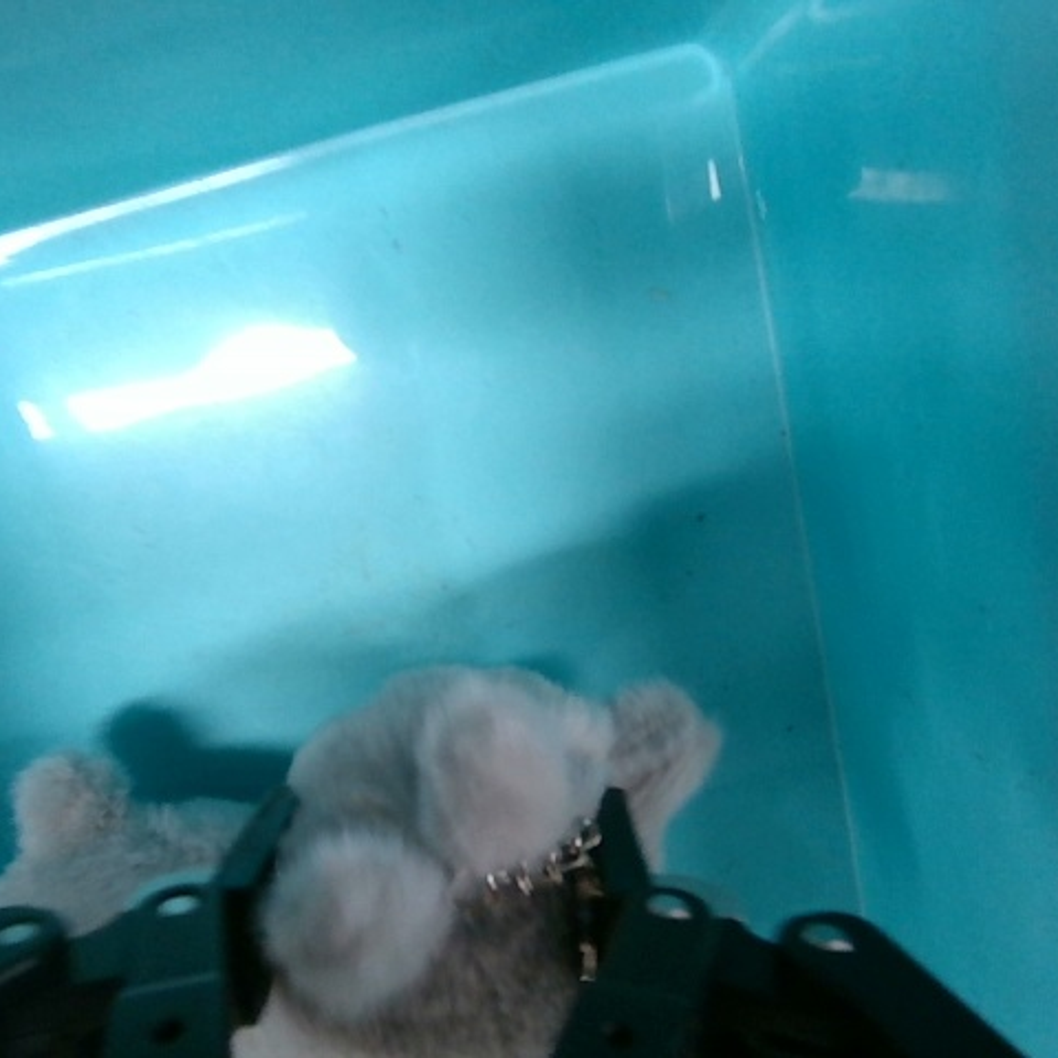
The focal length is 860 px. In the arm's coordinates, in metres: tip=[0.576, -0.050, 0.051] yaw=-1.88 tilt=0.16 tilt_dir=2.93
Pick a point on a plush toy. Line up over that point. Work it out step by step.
Plush toy: pixel (411, 920)
Going straight down, the gripper lands at: (444, 861)
Gap right in the picture ≈ -0.002 m
Gap up in the picture ≈ 0.014 m, after correcting for the viewing angle (in raw pixels, the point is below the landing spot)
Picture right, in the arm's axes = (cos(yaw), sin(yaw)) = (cos(-1.88), sin(-1.88)) = (-0.304, -0.953)
Picture up, in the arm's axes = (-sin(yaw), cos(yaw)) = (0.953, -0.304)
Move = gap right × picture right + gap up × picture up = -0.002 × (-0.304, -0.953) + 0.014 × (0.953, -0.304) = (0.014, -0.002) m
Target = tip + move = (0.576, -0.050) + (0.014, -0.002) = (0.590, -0.052) m
Distance to move = √(0.014² + (-0.002)²) = 0.014 m
Lined up before the move (within 0.02 m)? 0.014 < 0.02, so yes
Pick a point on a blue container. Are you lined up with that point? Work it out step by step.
Blue container: pixel (258, 358)
Going straight down, the gripper lands at: (444, 861)
Gap right in the picture ≈ -0.041 m
Gap up in the picture ≈ 0.094 m
Picture right, in the arm's axes = (cos(yaw), sin(yaw)) = (cos(-1.88), sin(-1.88)) = (-0.304, -0.953)
Picture up, in the arm's axes = (-sin(yaw), cos(yaw)) = (0.953, -0.304)
Move = gap right × picture right + gap up × picture up = -0.041 × (-0.304, -0.953) + 0.094 × (0.953, -0.304) = (0.102, 0.010) m
Target = tip + move = (0.576, -0.050) + (0.102, 0.010) = (0.678, -0.040) m
Distance to move = √(0.102² + 0.010²) = 0.102 m
Lined up (within 0.02 m)? 0.102 ≥ 0.02, so no
